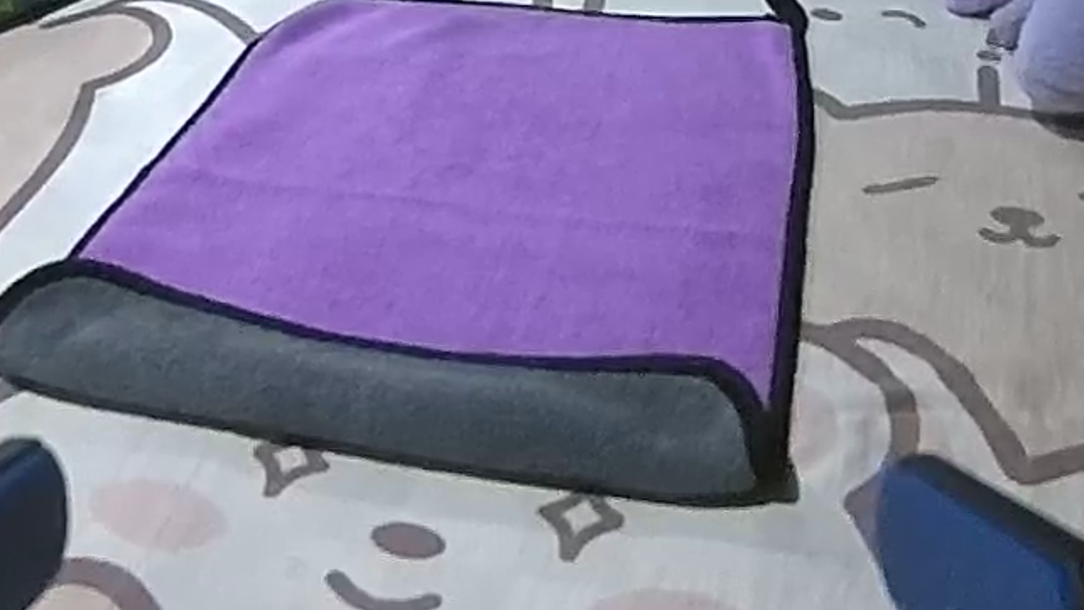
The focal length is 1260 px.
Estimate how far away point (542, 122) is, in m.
0.60
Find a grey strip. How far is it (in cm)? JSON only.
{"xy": [659, 436], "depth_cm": 41.5}
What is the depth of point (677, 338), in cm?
47.2
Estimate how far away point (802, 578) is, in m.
0.38
